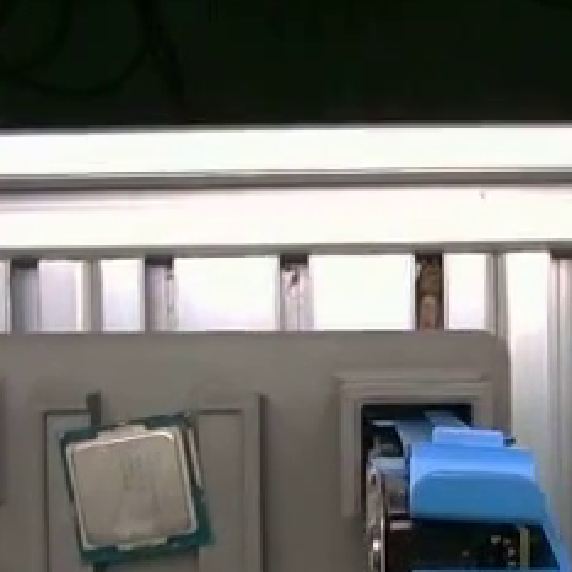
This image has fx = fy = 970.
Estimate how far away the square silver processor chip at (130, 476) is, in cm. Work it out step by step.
Real size ≈ 3.4 cm
Edges: (124, 425), (140, 547)
Size in pixels = √((140 - 124)² + (547 - 425)²) = 123 px
Depth = focal length · real size / size in pixels = 970 · 3.4 / 123 = 26.8 cm
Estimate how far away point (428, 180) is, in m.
0.287
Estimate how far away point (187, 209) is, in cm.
28.6
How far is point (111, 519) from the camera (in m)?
0.268
